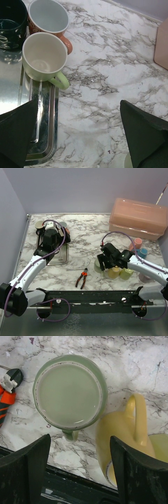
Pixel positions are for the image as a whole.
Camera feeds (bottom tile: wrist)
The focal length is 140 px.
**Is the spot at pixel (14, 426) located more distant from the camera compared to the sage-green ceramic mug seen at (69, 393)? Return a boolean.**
True

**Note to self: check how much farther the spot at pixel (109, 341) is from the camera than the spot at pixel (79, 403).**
Approx. 54 mm

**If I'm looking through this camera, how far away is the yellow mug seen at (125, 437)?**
Approx. 159 mm

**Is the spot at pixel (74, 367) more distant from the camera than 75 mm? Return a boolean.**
True

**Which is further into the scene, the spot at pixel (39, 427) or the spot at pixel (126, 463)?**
The spot at pixel (39, 427)

